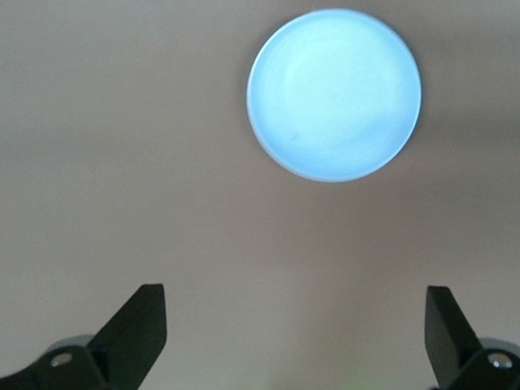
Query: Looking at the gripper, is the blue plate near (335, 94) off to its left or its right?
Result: Right for the blue plate near (335, 94).
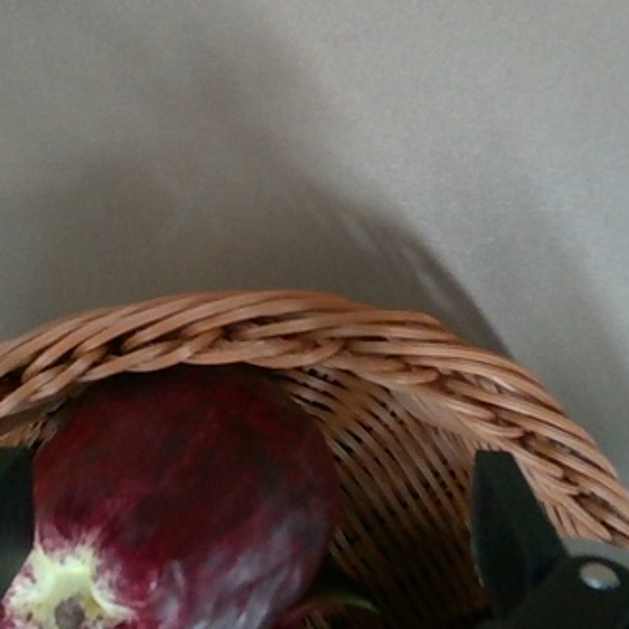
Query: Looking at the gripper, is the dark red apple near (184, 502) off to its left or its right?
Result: Left for the dark red apple near (184, 502).
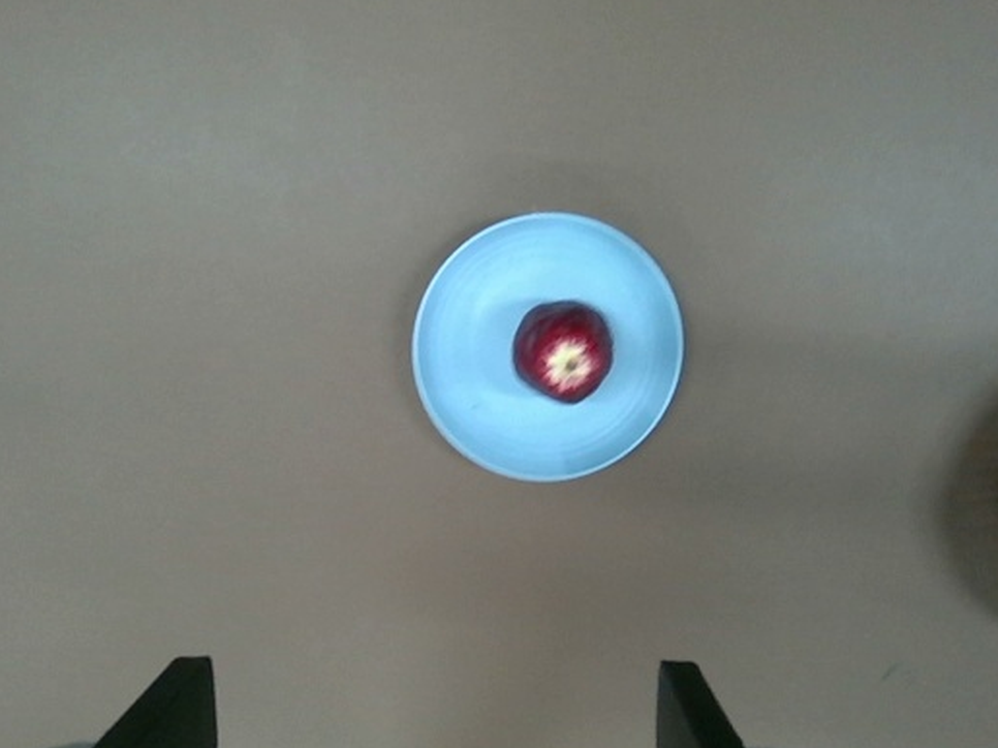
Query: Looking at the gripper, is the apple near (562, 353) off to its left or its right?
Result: Right for the apple near (562, 353).
